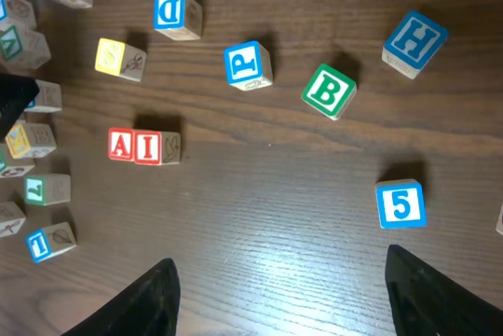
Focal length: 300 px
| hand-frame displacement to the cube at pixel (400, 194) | right by 89 mm / down by 34 mm / forward by 112 mm |
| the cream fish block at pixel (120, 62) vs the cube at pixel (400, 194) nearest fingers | cube |
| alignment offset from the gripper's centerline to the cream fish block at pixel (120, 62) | left by 139 mm / up by 44 mm |
